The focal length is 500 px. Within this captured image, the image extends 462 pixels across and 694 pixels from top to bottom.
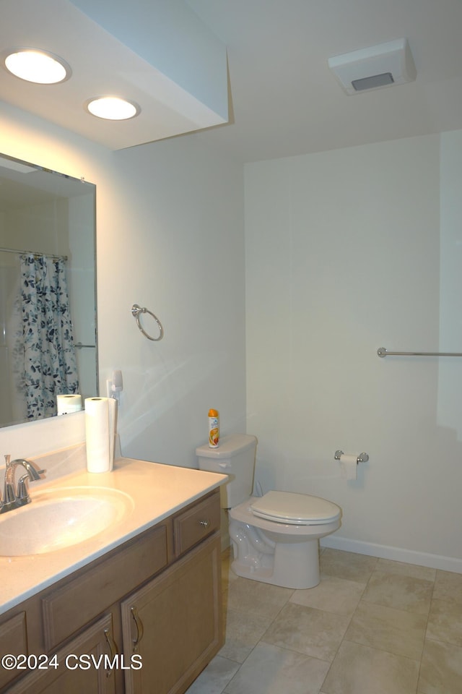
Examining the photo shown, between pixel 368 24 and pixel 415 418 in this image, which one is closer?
pixel 368 24

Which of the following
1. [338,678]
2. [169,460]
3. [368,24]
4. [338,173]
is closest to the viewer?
[368,24]

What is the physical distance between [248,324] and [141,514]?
1.98 metres

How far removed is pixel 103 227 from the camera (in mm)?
2072

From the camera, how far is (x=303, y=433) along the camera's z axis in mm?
3191

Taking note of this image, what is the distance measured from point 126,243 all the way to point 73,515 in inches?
45.9

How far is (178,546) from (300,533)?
1.03 m

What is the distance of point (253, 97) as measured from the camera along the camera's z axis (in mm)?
2252

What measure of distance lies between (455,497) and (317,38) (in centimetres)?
238

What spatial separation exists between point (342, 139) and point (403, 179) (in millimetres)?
413

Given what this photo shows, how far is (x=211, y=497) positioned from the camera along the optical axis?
6.03 ft

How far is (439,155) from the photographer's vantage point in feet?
8.95

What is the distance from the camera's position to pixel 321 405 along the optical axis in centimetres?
313

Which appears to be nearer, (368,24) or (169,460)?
(368,24)

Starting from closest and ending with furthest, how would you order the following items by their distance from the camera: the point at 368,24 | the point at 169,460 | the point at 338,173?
the point at 368,24 < the point at 169,460 < the point at 338,173

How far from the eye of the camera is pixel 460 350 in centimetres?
273

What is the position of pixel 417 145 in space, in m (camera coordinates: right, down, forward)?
(1.04, -1.12, 2.78)

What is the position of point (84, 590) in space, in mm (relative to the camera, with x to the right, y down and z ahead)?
(-373, 620, 1276)

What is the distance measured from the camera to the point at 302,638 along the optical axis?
2.24 meters

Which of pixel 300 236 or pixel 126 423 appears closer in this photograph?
pixel 126 423

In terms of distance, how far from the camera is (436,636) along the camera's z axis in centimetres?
224

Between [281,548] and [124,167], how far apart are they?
2059 millimetres

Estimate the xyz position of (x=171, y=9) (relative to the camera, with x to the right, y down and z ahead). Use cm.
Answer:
(-18, -102, 151)
